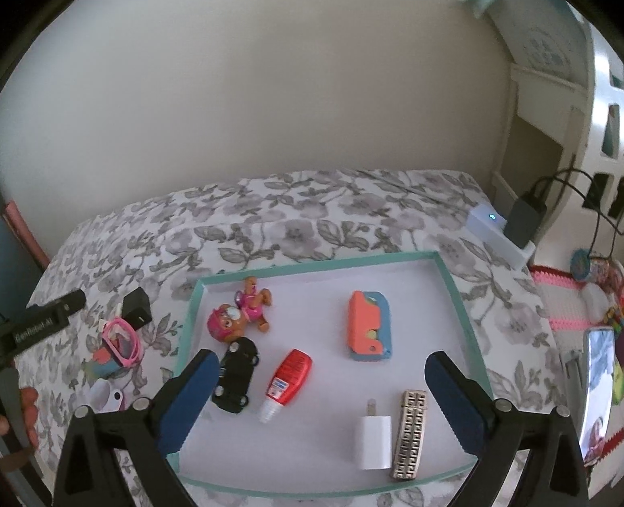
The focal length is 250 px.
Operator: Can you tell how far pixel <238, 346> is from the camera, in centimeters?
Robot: Approx. 20.8 cm.
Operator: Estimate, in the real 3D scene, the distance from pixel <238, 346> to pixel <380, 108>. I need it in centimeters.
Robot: Approx. 47.6 cm.
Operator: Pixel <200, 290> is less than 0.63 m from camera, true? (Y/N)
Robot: Y.
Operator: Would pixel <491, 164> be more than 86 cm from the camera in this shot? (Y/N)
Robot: N.
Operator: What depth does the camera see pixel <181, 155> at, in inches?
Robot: Approx. 20.4 in.
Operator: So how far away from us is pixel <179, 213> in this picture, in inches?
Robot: Approx. 18.5 in.
